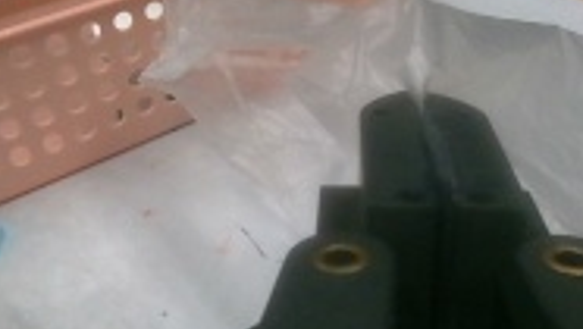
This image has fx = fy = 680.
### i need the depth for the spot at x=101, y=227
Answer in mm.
308 millimeters or so.

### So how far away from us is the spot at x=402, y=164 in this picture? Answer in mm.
The spot at x=402, y=164 sits about 89 millimeters away.

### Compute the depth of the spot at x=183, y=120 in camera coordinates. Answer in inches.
That's 14.1 inches.

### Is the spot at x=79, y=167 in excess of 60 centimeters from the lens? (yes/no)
No

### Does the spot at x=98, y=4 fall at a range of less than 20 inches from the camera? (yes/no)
Yes

